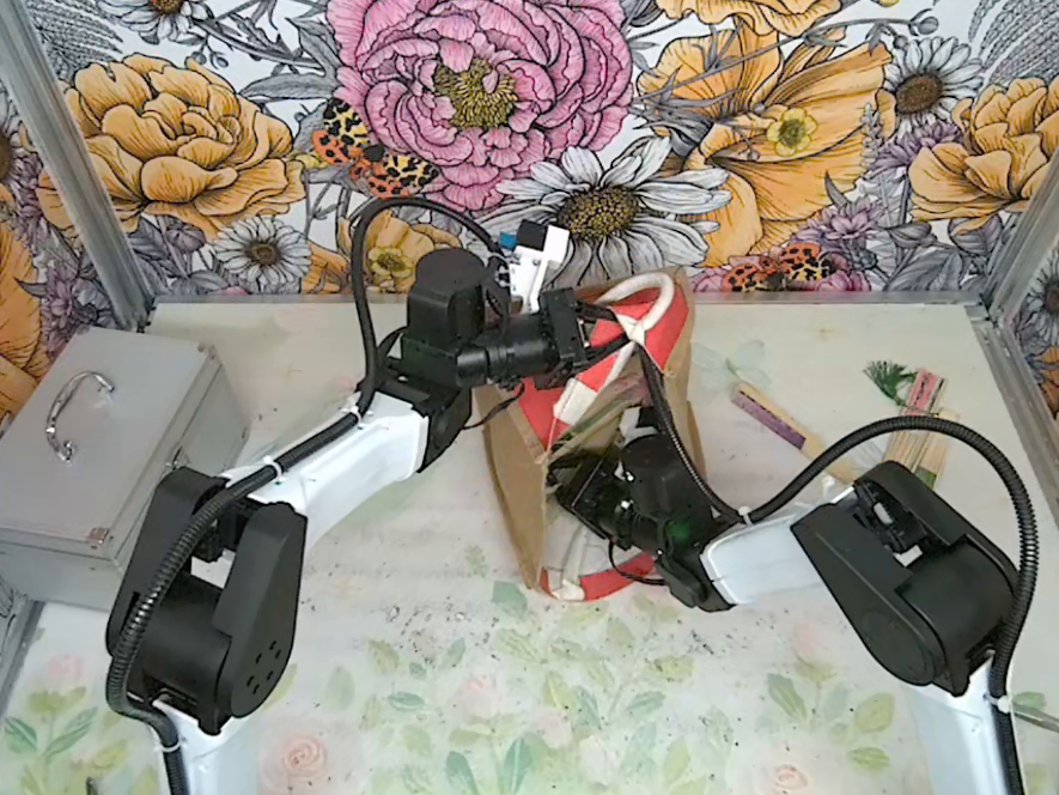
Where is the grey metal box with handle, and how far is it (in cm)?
(131, 404), 92.5 cm
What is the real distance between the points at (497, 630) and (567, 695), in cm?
9.8
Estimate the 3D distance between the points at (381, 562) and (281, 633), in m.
0.44
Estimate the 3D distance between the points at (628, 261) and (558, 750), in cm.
64.2
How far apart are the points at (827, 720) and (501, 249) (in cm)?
54.7
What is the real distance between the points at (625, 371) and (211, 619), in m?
0.45
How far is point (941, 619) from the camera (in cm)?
55.8
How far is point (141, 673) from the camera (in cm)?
53.5
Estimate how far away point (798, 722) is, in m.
0.88
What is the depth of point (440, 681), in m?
0.90
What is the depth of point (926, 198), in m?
1.16
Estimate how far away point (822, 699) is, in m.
0.89
